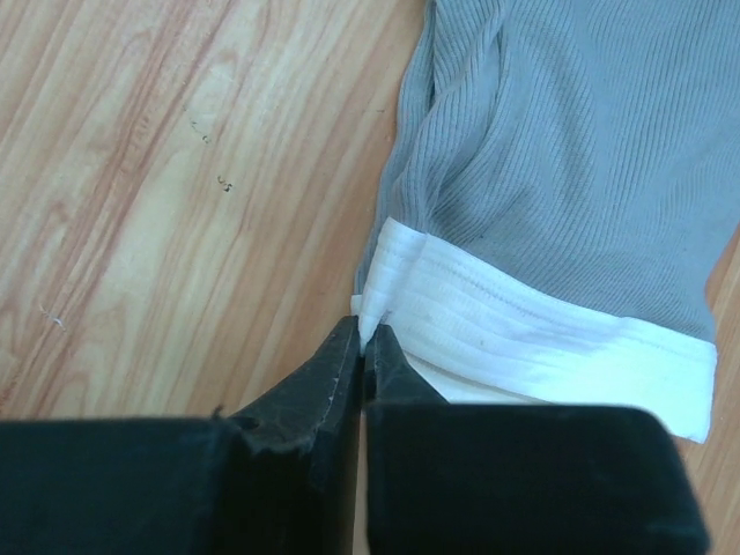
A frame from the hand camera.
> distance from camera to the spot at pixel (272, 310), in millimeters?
147
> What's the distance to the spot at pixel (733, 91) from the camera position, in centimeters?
16.9
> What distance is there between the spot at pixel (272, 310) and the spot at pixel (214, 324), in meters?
0.017
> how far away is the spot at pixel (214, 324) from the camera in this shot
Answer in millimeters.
143
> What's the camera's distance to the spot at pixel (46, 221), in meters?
0.130
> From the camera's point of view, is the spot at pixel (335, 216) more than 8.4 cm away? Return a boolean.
true
